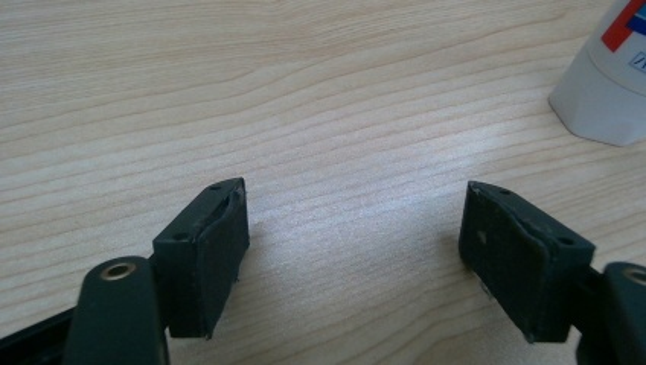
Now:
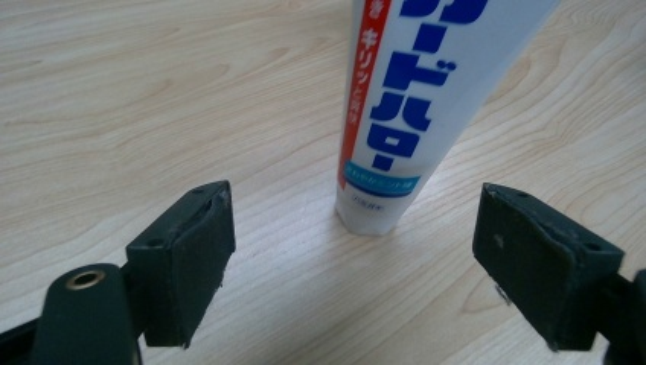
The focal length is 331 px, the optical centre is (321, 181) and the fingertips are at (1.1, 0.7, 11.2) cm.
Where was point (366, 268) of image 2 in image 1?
[599, 180]
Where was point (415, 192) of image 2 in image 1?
out of view
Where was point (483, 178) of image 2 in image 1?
out of view
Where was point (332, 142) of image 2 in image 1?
[540, 30]
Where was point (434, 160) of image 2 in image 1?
out of view
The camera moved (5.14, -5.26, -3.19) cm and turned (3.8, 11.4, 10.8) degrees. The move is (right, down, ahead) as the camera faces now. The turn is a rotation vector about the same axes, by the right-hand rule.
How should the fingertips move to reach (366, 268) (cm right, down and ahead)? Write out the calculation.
In image 1: (599, 180)
Lens distortion: small
Corrected for the turn = (599, 180) rotated by (-3.8, -11.4, -10.8) degrees = (499, 161)
Shift in x = 499 - 366 = 133 px
Pixels from centre = 499 - 321 = 178 px
Depth = (focal length × move right - pixels from centre × move ahead) / shift = (331 × 5.14 - 178 × (-3.19)) / 133 = (1701.34 - (-567.82)) / 133 = 2269.16 / 133 = 17.1 cm
Right of the camera = (x - centre x) × depth / focal length = (366 - 321) × 17.1 / 331 = 2.3 cm
Down from the camera = (y - centre y) × depth / focal length = (268 - 181) × 17.1 / 331 = 4.5 cm
Offset = (right, down, depth) - fingertips = (2.3, 4.5, 17.1) - (1.1, 0.7, 11.2) = (1.2, 3.8, 5.9) cm
Would closing now pinch that exact spot? no
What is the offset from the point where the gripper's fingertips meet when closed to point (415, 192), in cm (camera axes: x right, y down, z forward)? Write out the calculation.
In image 1: out of view, so can't triangulate
Depth by eye ≈ 14.2 cm
Right of the camera = (x - centre x) × depth / focal length = (415 - 321) × 14.2 / 331 = 4.0 cm
Down from the camera = (y - centre y) × depth / focal length = (192 - 181) × 14.2 / 331 = 0.5 cm
Offset = (right, down, depth) - fingertips = (4.0, 0.5, 14.2) - (1.1, 0.7, 11.2) = (2.9, -0.2, 3.0) cm
Would closing now pinch that exact spot? no
